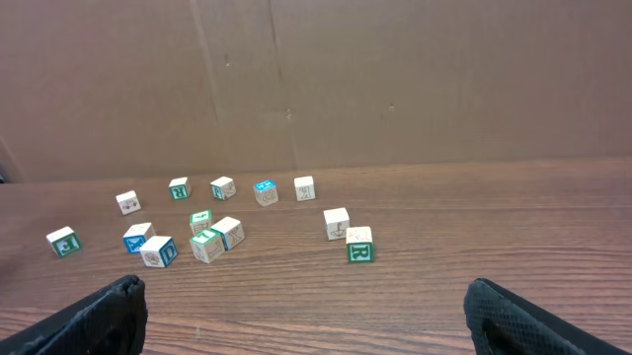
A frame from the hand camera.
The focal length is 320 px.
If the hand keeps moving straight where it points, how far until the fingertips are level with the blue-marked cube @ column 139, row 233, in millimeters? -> The blue-marked cube @ column 139, row 233 lies ahead of the gripper tips, along the gripper axis, by 306 mm.
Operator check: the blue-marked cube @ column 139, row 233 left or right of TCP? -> Measured against the claw, the blue-marked cube @ column 139, row 233 lies left.
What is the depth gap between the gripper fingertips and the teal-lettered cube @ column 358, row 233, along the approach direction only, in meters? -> For the fingertips to be even with the teal-lettered cube @ column 358, row 233, the arm must advance 0.251 m.
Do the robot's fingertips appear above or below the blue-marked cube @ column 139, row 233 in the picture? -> In the picture, the robot's fingertips are below the blue-marked cube @ column 139, row 233.
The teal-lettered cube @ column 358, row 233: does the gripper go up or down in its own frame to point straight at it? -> In the gripper's own frame, the vertical direction toward the teal-lettered cube @ column 358, row 233 is down.
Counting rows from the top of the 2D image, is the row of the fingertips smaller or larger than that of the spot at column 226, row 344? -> The row number is smaller for the fingertips.
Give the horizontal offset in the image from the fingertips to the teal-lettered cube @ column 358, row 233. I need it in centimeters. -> The off-center distance of the teal-lettered cube @ column 358, row 233 from the gripper centerline is 5.3 cm right.
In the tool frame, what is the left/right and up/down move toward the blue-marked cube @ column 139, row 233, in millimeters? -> The alignment correction needed for the blue-marked cube @ column 139, row 233 in gripper coordinates is 249 mm left and 191 mm down.
